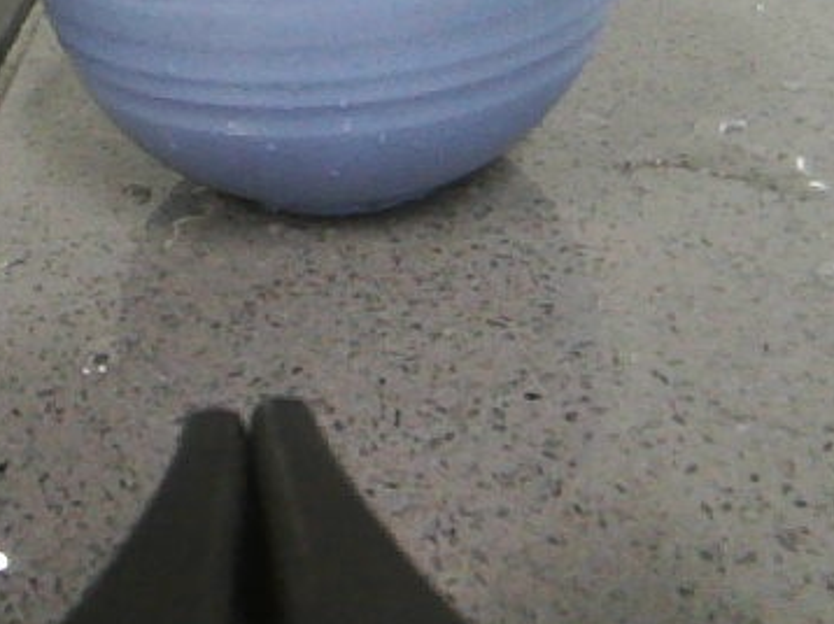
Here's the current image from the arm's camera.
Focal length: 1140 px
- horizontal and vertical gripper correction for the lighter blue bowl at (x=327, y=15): Right by 0.015 m, then up by 0.024 m.
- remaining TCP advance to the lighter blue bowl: 0.117 m.
